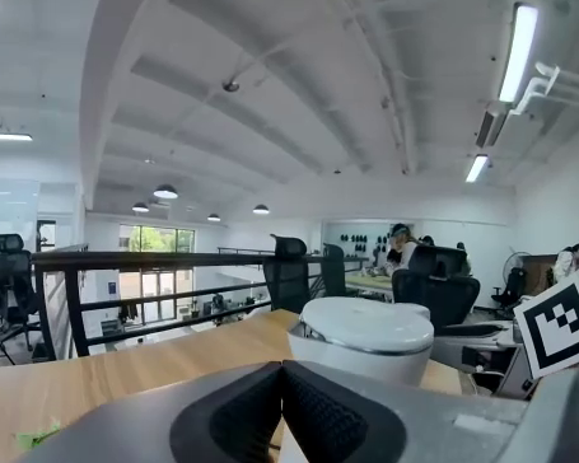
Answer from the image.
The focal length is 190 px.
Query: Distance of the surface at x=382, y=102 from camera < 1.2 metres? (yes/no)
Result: no
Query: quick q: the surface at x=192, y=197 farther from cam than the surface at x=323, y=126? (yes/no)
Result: yes
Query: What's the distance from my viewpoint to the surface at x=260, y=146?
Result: 4.8 metres
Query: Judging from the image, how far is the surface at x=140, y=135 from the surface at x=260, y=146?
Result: 2.9 metres
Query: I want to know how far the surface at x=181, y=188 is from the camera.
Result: 6.0 metres
